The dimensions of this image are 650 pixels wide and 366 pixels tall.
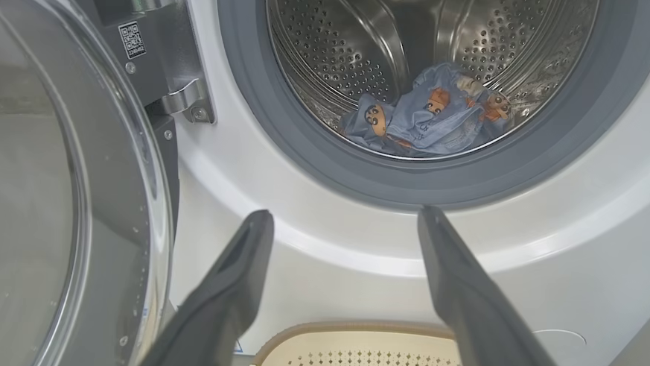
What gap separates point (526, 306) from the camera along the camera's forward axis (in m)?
0.39

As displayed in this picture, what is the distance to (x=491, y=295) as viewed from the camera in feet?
0.22

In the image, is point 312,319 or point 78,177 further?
point 312,319

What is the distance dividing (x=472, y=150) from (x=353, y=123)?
0.450 ft

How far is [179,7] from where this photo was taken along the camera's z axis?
0.836 ft

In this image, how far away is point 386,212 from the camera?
363 mm

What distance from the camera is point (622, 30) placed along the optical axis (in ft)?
0.76

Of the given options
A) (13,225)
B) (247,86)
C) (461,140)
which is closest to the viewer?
(13,225)

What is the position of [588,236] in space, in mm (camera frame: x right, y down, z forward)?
(248, 52, 325)

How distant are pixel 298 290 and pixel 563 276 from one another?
11.10 inches

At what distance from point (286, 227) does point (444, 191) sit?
0.537 feet

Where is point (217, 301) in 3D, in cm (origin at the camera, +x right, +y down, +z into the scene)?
(-2.1, 2.3, 7.5)

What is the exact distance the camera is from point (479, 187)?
12.99 inches

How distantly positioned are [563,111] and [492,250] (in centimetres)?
15.5

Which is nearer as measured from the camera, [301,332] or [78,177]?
[78,177]

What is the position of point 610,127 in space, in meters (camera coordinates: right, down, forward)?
(0.236, -0.045, 0.276)

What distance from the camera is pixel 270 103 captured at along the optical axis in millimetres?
305

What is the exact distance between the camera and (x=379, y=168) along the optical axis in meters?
0.37

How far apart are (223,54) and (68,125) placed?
128mm

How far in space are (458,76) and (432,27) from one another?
0.17 m

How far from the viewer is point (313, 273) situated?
1.328 ft

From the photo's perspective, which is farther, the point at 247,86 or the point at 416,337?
the point at 416,337

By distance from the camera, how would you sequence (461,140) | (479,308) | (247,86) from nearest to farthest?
1. (479,308)
2. (247,86)
3. (461,140)
